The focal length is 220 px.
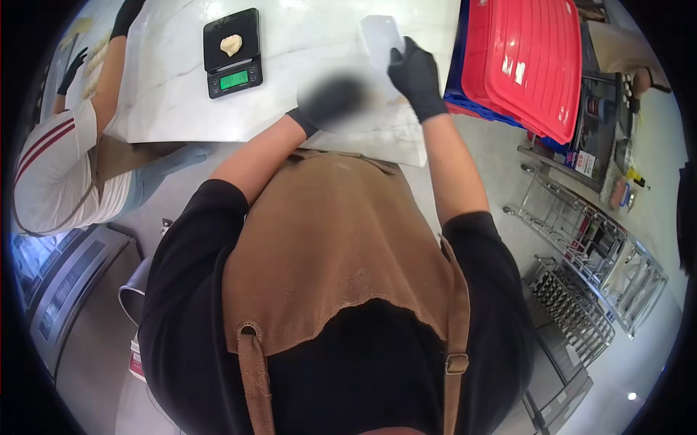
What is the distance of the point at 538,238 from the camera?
2.130 meters

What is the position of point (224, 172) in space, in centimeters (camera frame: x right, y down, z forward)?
(-20.9, -7.5, 31.0)

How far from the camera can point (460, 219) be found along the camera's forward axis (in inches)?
13.46

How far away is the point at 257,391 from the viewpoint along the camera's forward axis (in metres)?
0.114

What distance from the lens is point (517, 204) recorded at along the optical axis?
192.5 centimetres

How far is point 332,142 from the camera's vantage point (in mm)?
473

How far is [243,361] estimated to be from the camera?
0.404 ft

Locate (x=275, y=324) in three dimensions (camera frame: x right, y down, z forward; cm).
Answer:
(-5.9, 7.9, 14.7)

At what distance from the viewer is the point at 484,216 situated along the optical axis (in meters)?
0.331

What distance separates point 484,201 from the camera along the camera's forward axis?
0.332 metres

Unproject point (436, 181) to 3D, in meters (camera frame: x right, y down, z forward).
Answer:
(0.140, -0.064, 0.359)

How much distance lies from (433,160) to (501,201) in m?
2.015

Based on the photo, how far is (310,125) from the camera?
1.257 feet
